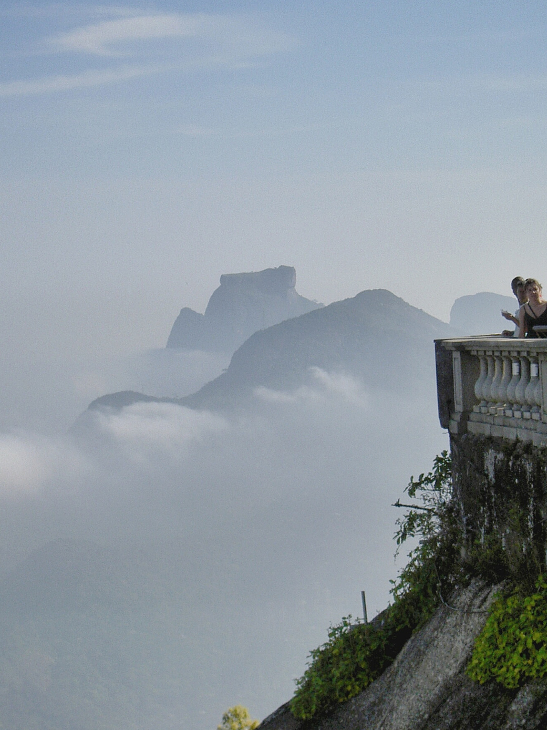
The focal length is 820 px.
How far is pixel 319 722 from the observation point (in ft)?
37.2

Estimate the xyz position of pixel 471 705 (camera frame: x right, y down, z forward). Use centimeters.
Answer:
(210, 362, 868)

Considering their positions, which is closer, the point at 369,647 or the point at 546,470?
the point at 546,470

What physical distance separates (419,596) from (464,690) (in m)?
2.81

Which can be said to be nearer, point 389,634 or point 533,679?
point 533,679

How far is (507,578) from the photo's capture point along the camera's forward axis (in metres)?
9.85

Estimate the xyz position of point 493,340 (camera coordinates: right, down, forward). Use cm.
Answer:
(287, -32, 1058)

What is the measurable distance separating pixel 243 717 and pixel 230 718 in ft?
2.05

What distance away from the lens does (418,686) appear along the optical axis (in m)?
9.82

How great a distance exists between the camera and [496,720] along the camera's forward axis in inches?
323

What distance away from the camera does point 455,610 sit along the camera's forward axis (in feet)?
33.8

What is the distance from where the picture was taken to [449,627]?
33.2ft

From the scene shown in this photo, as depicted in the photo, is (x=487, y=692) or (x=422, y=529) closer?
(x=487, y=692)

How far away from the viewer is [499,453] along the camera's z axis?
10.3 m

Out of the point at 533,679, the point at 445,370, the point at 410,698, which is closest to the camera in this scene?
the point at 533,679

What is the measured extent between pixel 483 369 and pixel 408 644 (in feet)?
12.5

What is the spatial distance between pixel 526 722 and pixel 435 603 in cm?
342

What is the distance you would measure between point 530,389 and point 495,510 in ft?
5.81

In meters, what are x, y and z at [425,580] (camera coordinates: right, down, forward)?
(2.20, 3.11, 11.81)

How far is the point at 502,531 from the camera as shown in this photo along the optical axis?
33.5 ft

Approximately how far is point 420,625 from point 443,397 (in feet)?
10.5

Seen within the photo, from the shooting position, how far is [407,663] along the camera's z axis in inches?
414

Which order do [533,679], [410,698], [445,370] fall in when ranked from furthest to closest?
1. [445,370]
2. [410,698]
3. [533,679]
